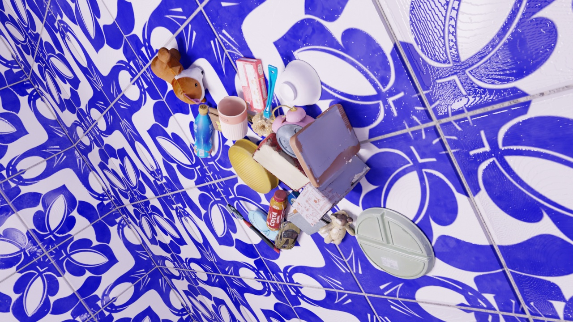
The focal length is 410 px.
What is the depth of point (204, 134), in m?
1.375
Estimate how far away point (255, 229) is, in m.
1.504
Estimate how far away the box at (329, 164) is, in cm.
97.7
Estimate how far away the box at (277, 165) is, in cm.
113.1
